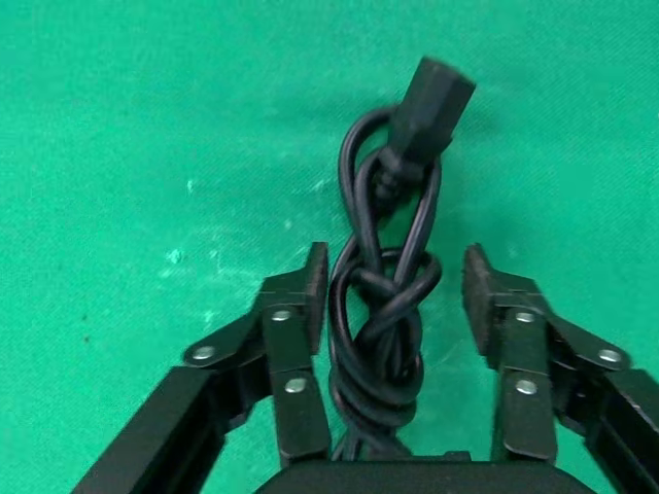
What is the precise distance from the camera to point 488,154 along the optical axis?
7.12 inches

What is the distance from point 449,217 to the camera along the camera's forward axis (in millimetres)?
185

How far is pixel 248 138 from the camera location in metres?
0.191

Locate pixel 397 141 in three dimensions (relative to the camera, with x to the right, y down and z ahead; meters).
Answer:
(0.025, -0.038, 0.159)

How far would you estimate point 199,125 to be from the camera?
0.192 metres

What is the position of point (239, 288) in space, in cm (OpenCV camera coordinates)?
(-3.8, 1.8, 19.8)

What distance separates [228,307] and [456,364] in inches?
4.05

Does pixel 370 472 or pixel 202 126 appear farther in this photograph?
pixel 202 126

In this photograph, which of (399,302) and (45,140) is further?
(45,140)

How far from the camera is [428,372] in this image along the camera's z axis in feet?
0.634

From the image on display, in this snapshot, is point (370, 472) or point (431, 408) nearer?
point (370, 472)

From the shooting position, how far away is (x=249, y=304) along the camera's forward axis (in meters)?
0.198

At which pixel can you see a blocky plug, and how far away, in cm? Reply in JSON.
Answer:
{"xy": [430, 102], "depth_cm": 14.4}

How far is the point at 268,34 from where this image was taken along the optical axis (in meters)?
0.185

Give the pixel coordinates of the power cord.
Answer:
[383, 309]

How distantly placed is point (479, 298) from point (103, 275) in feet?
0.523

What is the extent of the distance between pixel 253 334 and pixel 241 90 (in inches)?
4.41

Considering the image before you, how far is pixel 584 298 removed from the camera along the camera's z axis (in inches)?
7.19

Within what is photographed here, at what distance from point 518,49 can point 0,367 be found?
0.264m
